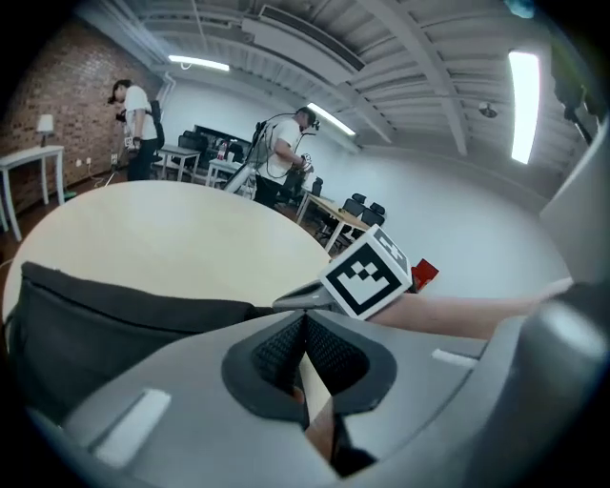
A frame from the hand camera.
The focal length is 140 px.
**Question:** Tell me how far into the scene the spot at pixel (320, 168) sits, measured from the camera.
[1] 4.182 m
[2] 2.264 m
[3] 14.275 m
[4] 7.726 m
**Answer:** [1]

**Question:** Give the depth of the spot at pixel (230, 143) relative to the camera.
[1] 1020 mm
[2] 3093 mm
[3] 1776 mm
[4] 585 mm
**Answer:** [2]

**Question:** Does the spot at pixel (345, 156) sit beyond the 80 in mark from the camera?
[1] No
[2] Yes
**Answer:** [2]

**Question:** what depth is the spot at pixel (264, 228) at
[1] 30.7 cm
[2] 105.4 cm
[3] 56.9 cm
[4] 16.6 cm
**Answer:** [3]

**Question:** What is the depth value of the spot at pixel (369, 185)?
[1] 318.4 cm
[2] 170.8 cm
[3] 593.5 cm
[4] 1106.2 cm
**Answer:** [1]

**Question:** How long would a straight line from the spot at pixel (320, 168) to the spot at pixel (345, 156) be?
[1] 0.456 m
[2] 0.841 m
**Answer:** [2]

